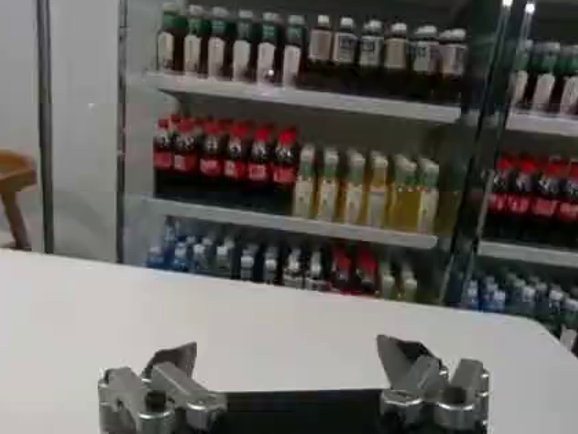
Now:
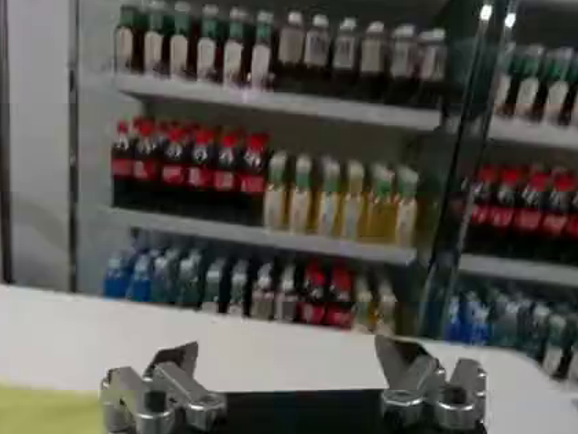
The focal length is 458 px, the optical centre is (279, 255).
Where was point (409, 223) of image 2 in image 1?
[430, 211]
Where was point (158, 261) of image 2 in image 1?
[196, 247]
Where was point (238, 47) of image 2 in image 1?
[271, 47]
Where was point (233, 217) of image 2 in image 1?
[265, 206]
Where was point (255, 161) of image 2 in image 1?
[286, 154]
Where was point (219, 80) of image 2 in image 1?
[253, 79]
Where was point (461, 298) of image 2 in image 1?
[480, 282]
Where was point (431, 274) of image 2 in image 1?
[451, 259]
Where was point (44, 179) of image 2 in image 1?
[84, 173]
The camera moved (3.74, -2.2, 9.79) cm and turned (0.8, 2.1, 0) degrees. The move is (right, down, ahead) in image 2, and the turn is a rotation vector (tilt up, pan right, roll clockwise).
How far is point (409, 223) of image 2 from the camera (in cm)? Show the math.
In image 1: (430, 211)
Lens distortion: small
Without the rotation = (430, 211) rotated by (-0.8, -2.1, 0) degrees = (411, 218)
Disparity in y = 218 − 223 = -5 px, too small to triangulate
Depth ≈ 124.8 cm
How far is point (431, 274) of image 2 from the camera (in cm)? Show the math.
In image 1: (451, 259)
Lens distortion: small
Without the rotation = (451, 259) rotated by (-0.8, -2.1, 0) degrees = (432, 265)
Disparity in y = 265 − 274 = -9 px, too small to triangulate
Depth ≈ 116.8 cm
